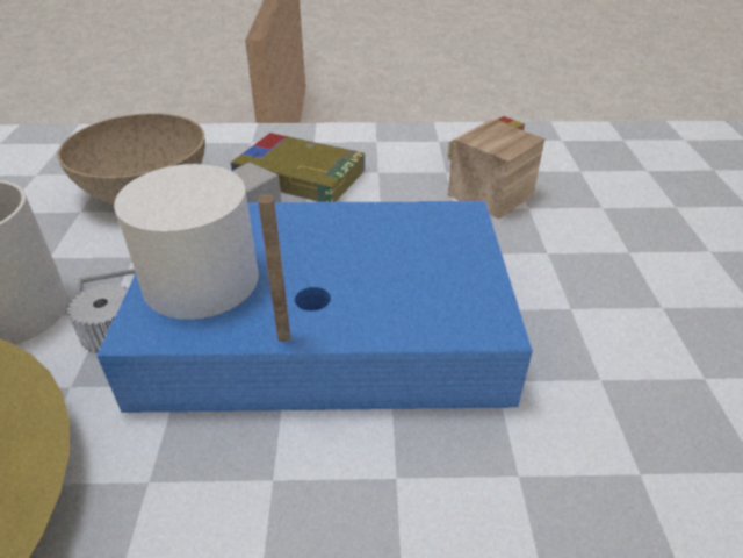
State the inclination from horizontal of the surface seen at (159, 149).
approx. 52°
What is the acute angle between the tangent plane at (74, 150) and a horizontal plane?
approx. 75°
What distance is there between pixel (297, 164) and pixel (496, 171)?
approx. 0.14 m
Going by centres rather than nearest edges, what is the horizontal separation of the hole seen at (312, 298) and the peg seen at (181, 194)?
approx. 0.06 m
